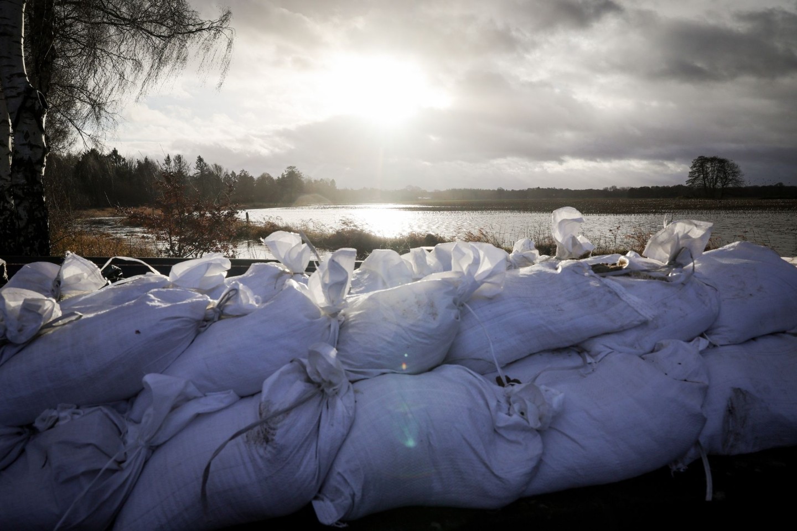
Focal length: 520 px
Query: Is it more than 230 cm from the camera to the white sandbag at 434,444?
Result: nope
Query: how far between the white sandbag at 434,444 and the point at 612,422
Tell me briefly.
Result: 39.6 cm or so.
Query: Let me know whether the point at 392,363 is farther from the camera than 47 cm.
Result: yep
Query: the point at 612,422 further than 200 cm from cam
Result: nope
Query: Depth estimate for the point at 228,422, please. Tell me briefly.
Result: Maybe 102.4 cm.
